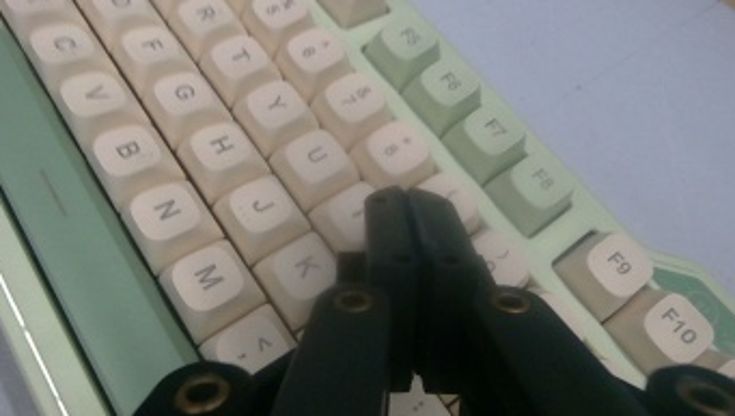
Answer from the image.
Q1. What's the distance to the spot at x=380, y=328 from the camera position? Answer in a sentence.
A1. The camera is separated from the spot at x=380, y=328 by 2.5 in.

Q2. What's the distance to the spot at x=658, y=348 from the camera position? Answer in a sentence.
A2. The camera is separated from the spot at x=658, y=348 by 4.3 in.

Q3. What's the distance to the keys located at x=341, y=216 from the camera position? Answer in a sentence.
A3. The camera is separated from the keys located at x=341, y=216 by 4.4 in.

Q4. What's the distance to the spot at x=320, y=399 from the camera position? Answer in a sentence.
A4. The camera is separated from the spot at x=320, y=399 by 2.1 in.

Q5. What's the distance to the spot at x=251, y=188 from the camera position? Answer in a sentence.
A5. The camera is separated from the spot at x=251, y=188 by 4.4 in.

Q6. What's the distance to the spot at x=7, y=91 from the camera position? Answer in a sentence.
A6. The camera is separated from the spot at x=7, y=91 by 4.4 in.

